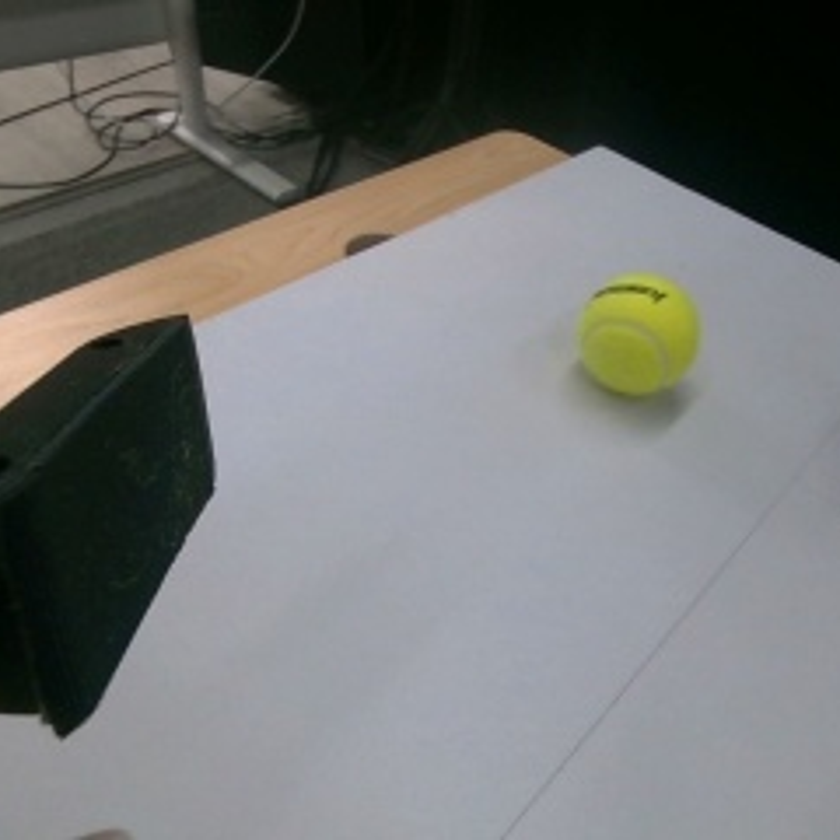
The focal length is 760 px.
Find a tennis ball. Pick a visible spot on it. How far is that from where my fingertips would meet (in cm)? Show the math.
Where the fingertips would meet: at (519, 387), depth ≈ 10.8 cm
Tennis ball: at (638, 320), depth ≈ 39.2 cm
Forward = object depth - fingertip depth = 39.2 - 10.8 = 28.4 cm
Right of the fingertips ≈ 7.4 cm
Down from the fingertips ≈ -4.7 cm
Straight-line distance = sqrt(forward^2 + right^2 + down^2) = sqrt(28.4^2 + 7.4^2 + (-4.7)^2) = 29.7 cm
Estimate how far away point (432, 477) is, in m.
0.37
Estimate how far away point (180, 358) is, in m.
0.09
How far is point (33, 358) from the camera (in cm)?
41.9
